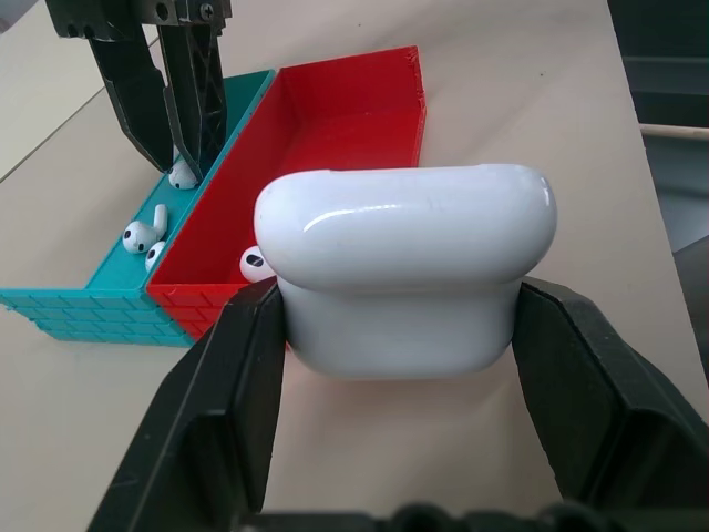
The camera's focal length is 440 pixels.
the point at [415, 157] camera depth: 8 in
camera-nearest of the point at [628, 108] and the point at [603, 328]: the point at [603, 328]
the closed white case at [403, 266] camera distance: 3 in
